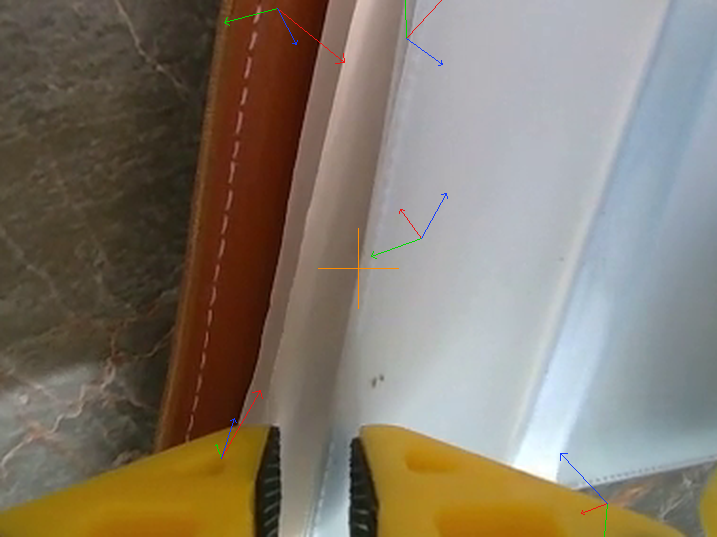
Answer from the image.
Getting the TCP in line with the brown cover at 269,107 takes 1 cm left and 4 cm up.
